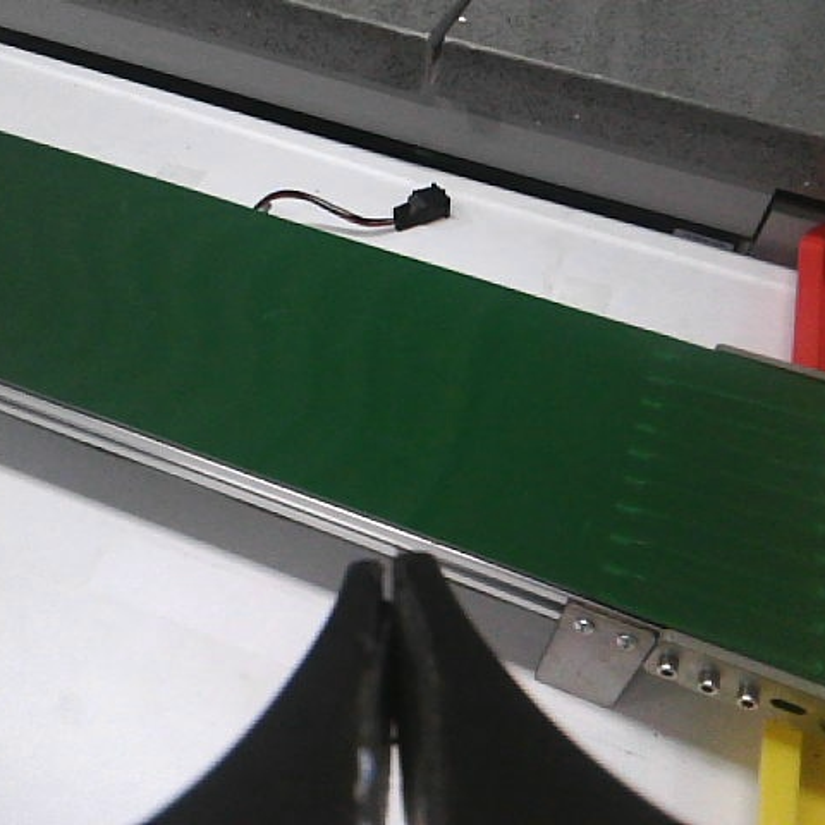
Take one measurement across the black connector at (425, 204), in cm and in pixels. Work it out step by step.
Physical span ≈ 3.9 cm
Opposite edges: (394, 215), (448, 197)
Apparent span = √((448 - 394)² + (215 - 197)²) = 57 px
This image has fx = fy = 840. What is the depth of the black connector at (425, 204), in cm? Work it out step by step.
Depth = focal length × physical span / apparent span = 840 × 3.9 / 57 = 57.5 cm
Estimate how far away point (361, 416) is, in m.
0.357
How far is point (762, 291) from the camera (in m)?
0.528
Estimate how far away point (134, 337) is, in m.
0.379
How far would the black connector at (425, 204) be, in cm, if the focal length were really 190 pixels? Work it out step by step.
Depth = focal length × physical span / apparent span = 190 × 3.9 / 57 = 13.0 cm
